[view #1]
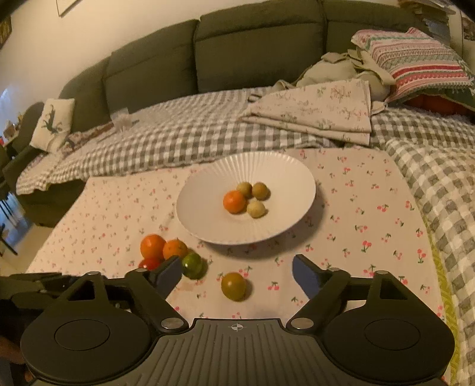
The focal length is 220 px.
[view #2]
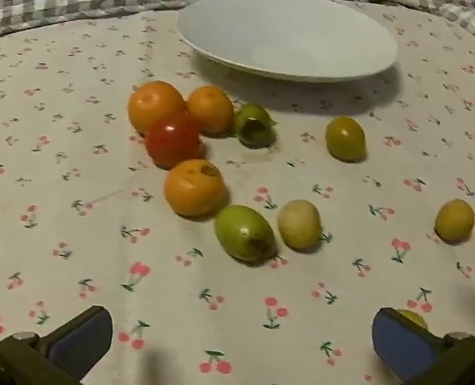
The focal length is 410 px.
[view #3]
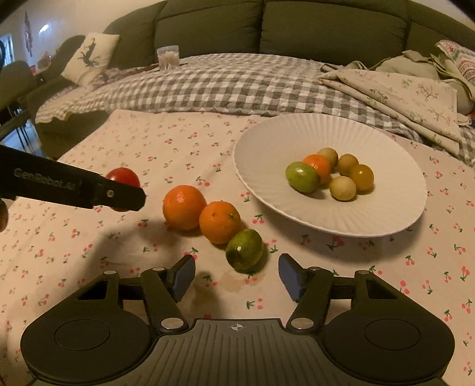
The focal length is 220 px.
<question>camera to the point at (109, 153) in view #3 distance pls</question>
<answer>13.5 inches</answer>
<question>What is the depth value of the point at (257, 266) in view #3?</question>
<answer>6.9 inches</answer>
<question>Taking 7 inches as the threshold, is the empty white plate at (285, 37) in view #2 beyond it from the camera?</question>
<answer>yes</answer>
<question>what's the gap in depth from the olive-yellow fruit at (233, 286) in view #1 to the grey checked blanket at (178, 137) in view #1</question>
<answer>11.2 inches</answer>
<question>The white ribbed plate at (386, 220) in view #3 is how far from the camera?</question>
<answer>6.2 inches</answer>
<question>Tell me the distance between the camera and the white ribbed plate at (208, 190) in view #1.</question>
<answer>14.9 inches</answer>
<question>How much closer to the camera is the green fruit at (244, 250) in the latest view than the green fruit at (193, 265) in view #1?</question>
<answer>4.2 inches</answer>
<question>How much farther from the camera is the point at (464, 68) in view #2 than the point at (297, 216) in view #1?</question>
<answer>4.8 inches</answer>
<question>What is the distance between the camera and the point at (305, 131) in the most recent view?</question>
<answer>10.9 inches</answer>
